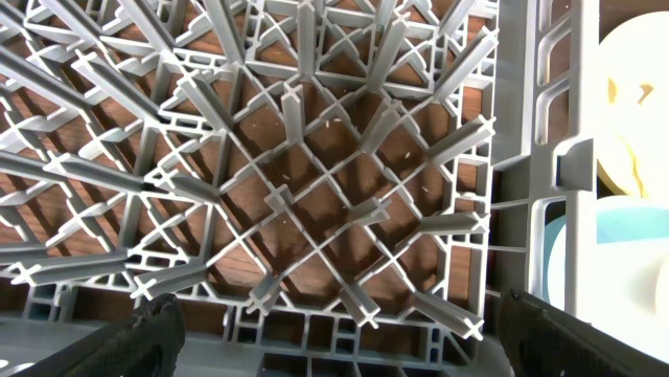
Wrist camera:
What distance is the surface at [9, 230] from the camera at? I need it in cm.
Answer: 23.8 cm
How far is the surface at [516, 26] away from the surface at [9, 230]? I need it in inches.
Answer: 15.7 in
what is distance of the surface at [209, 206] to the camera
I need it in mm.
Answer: 248 mm
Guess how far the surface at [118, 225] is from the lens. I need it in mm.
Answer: 249 mm
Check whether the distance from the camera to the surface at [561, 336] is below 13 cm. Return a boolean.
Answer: true
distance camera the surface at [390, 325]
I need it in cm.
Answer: 25.5 cm
